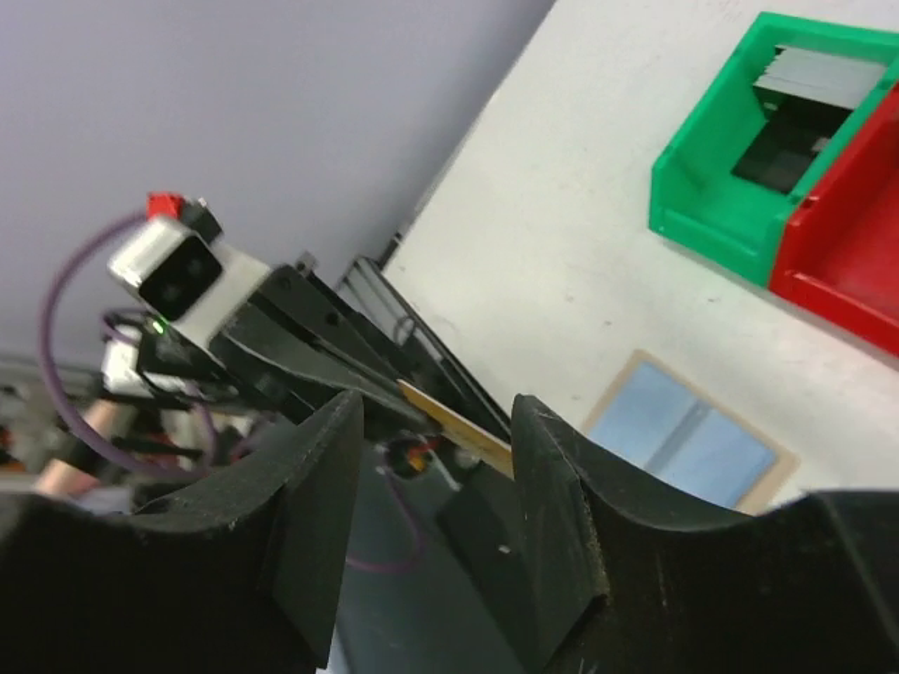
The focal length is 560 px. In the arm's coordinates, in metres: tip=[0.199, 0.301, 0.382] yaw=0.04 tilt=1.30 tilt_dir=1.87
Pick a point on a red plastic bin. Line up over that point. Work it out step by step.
Red plastic bin: at (837, 253)
Spot straight below the gripper: (775, 482)
Error right in the picture ≈ 0.074 m
Error up in the picture ≈ 0.166 m
Picture right, in the arm's axes = (cos(yaw), sin(yaw)) = (cos(0.04), sin(0.04)) = (0.999, 0.040)
Picture up, in the arm's axes = (-sin(yaw), cos(yaw)) = (-0.040, 0.999)
Move = error right · picture right + error up · picture up = 0.074 · (0.999, 0.040) + 0.166 · (-0.040, 0.999) = (0.067, 0.169) m
Goal = tip + move = (0.199, 0.301) + (0.067, 0.169) = (0.266, 0.470) m
Distance to move = √(0.067² + 0.169²) = 0.182 m
Lined up to begin with (within 0.02 m)? 0.182 ≥ 0.02, so no
